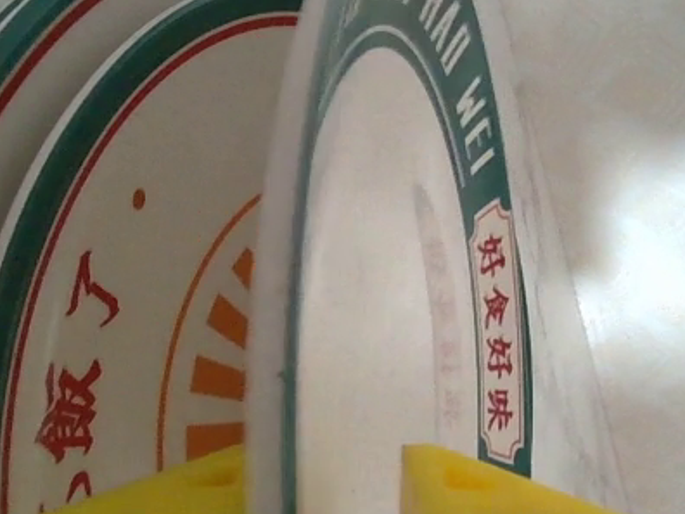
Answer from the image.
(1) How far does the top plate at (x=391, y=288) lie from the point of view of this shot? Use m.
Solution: about 0.142 metres
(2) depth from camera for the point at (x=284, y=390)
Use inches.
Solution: about 2.2 inches
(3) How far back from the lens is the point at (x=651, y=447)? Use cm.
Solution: about 43.2 centimetres
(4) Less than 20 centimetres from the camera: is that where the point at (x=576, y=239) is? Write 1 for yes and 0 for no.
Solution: 0
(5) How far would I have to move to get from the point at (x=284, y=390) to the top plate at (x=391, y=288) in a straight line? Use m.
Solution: about 0.087 metres
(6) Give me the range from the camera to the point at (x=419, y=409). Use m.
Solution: about 0.155 metres
